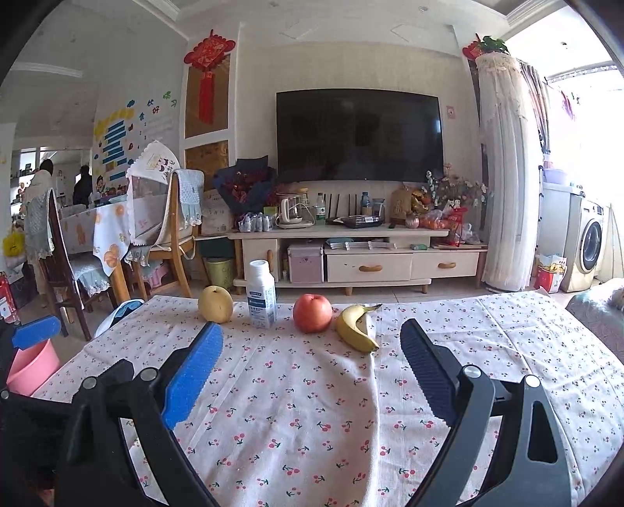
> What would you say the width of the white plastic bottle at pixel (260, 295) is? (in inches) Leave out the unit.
2.3
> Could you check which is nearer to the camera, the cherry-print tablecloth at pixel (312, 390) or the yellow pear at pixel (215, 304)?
cherry-print tablecloth
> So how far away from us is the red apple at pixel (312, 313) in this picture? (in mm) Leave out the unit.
444
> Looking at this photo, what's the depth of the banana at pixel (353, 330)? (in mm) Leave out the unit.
411
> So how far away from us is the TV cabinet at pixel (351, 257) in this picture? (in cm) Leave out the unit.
149.2
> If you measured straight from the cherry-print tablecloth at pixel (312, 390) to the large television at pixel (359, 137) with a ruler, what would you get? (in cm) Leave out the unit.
162.6
